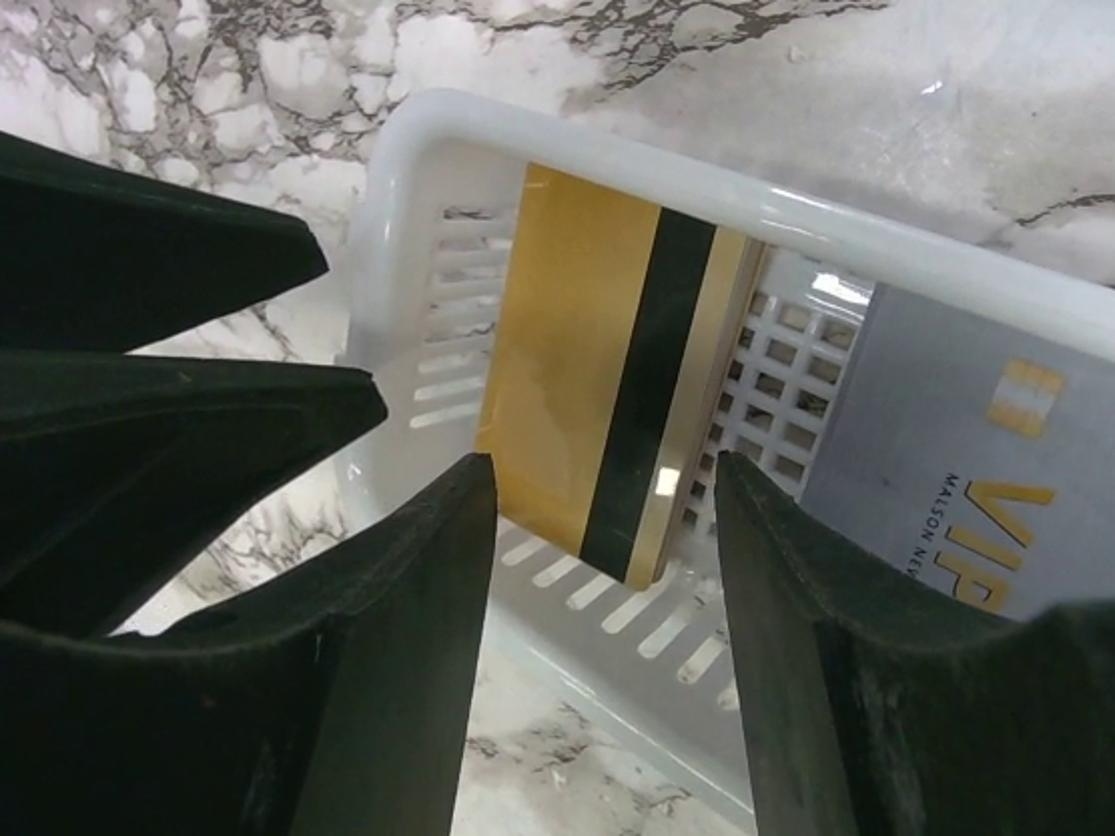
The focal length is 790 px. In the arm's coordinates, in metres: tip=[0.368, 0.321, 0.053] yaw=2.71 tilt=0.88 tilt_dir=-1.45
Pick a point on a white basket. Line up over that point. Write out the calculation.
White basket: at (640, 660)
Spot straight below the gripper: (659, 449)
Error right in the picture ≈ 0.002 m
Error up in the picture ≈ -0.042 m
Picture right, in the arm's axes = (cos(yaw), sin(yaw)) = (cos(2.71), sin(2.71)) = (-0.908, 0.418)
Picture up, in the arm's axes = (-sin(yaw), cos(yaw)) = (-0.418, -0.908)
Move = error right × picture right + error up × picture up = 0.002 × (-0.908, 0.418) + (-0.042) × (-0.418, -0.908) = (0.016, 0.039) m
Goal = tip + move = (0.368, 0.321) + (0.016, 0.039) = (0.384, 0.360) m
Distance to move = √(0.016² + 0.039²) = 0.042 m
Lined up before the move (within 0.02 m)? 0.042 ≥ 0.02, so no
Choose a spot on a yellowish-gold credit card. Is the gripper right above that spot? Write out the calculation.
Yellowish-gold credit card: at (626, 293)
Spot straight below the gripper: (659, 449)
Error right in the picture ≈ -0.007 m
Error up in the picture ≈ 0.033 m
Picture right, in the arm's axes = (cos(yaw), sin(yaw)) = (cos(2.71), sin(2.71)) = (-0.908, 0.418)
Picture up, in the arm's axes = (-sin(yaw), cos(yaw)) = (-0.418, -0.908)
Move = error right × picture right + error up × picture up = -0.007 × (-0.908, 0.418) + 0.033 × (-0.418, -0.908) = (-0.007, -0.033) m
Goal = tip + move = (0.368, 0.321) + (-0.007, -0.033) = (0.361, 0.288) m
Distance to move = √((-0.007)² + (-0.033)²) = 0.034 m
Lined up (within 0.02 m)? 0.034 ≥ 0.02, so no
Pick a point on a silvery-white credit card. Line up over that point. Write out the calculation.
Silvery-white credit card: at (1015, 470)
Spot straight below the gripper: (659, 449)
Error right in the picture ≈ 0.069 m
Error up in the picture ≈ 0.006 m, after correcting for the viewing angle (in raw pixels, the point is below the landing spot)
Picture right, in the arm's axes = (cos(yaw), sin(yaw)) = (cos(2.71), sin(2.71)) = (-0.908, 0.418)
Picture up, in the arm's axes = (-sin(yaw), cos(yaw)) = (-0.418, -0.908)
Move = error right × picture right + error up × picture up = 0.069 × (-0.908, 0.418) + 0.006 × (-0.418, -0.908) = (-0.065, 0.023) m
Goal = tip + move = (0.368, 0.321) + (-0.065, 0.023) = (0.303, 0.344) m
Distance to move = √((-0.065)² + 0.023²) = 0.069 m
Lined up before the move (within 0.02 m)? 0.069 ≥ 0.02, so no
